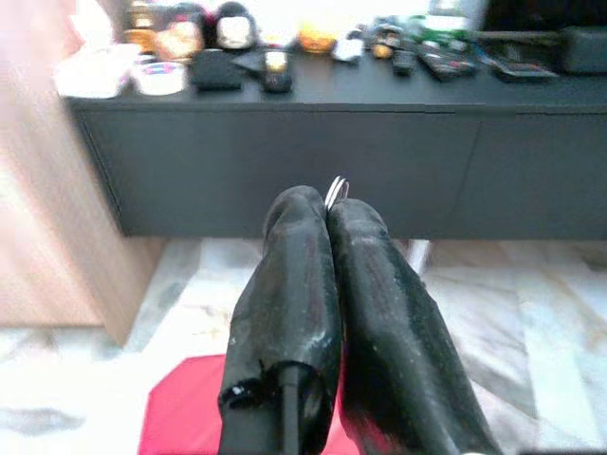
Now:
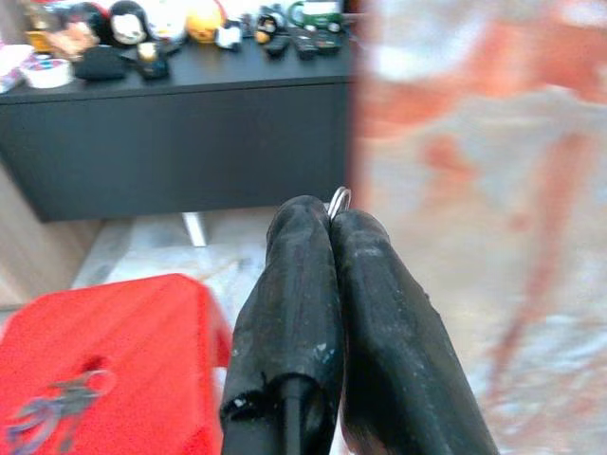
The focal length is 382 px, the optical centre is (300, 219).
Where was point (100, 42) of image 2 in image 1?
[205, 45]
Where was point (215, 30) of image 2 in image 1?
[334, 41]
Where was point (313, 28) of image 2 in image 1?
[435, 45]
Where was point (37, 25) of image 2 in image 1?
[138, 22]
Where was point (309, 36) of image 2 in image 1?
[438, 54]
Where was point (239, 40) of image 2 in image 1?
[360, 53]
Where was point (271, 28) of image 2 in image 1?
[395, 42]
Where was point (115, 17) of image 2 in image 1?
[223, 19]
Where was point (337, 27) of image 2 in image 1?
[463, 45]
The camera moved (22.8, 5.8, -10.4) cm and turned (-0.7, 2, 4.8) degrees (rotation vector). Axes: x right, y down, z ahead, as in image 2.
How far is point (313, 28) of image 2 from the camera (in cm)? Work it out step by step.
Same point in image 1: (435, 45)
Lens distortion: small
Corrected for the turn = (435, 45) rotated by (0.7, -2, -4.8) degrees = (406, 31)
Shift in x = 406 − 313 = 93 px
Pixels from centre = 406 − 300 = 106 px
Depth = (focal length × move right − pixels from centre × move ahead) / shift = (382 × 22.8 − 106 × (-10.4)) / 93 = (8709.6 − (-1102.4)) / 93 = 9812 / 93 = 105.5 cm
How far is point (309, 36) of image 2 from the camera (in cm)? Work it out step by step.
Same point in image 1: (438, 54)
Lens distortion: small
Corrected for the turn = (438, 54) rotated by (0.7, -2, -4.8) degrees = (410, 40)
Shift in x = 410 − 309 = 101 px
Pixels from centre = 410 − 300 = 110 px
Depth = (focal length × move right − pixels from centre × move ahead) / shift = (382 × 22.8 − 110 × (-10.4)) / 101 = (8709.6 − (-1144)) / 101 = 9853.6 / 101 = 97.6 cm
